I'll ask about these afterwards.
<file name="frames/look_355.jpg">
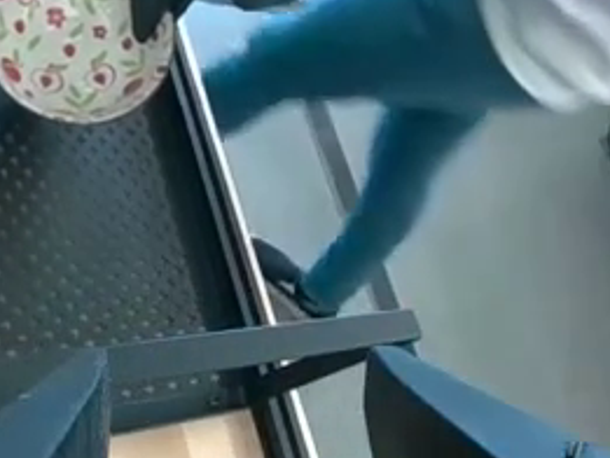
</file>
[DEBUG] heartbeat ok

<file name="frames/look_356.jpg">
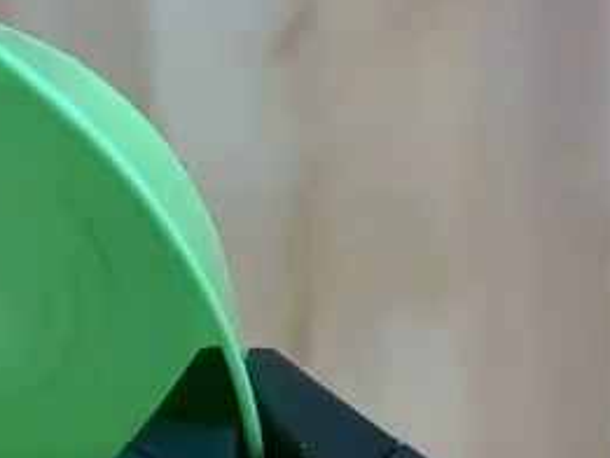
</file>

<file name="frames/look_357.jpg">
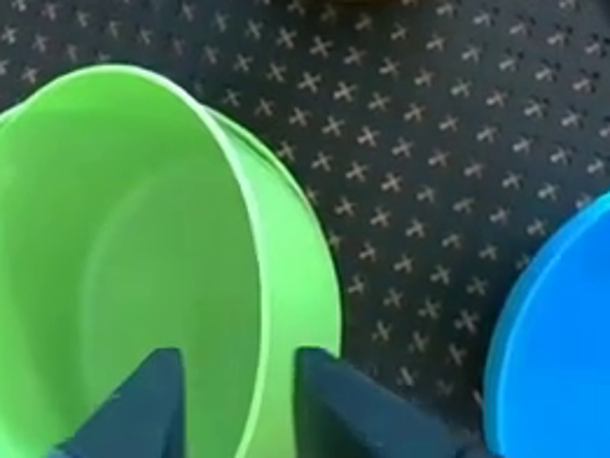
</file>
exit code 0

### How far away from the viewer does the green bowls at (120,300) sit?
0.22 meters

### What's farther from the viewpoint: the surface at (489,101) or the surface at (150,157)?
the surface at (489,101)

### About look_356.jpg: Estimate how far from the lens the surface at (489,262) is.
0.23 meters

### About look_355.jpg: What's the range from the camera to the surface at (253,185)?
1.79 meters

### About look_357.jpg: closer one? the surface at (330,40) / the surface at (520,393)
the surface at (520,393)

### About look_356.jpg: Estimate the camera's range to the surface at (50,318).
0.13 meters

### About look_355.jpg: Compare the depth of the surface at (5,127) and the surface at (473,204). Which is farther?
the surface at (473,204)

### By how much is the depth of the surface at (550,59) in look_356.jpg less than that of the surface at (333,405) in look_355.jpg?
1.41 meters

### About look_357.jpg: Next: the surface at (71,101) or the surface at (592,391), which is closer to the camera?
the surface at (71,101)

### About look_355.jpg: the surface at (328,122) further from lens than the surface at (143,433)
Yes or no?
yes

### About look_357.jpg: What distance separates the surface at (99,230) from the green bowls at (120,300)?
0.02 meters

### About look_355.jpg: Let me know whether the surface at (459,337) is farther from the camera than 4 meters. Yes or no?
no

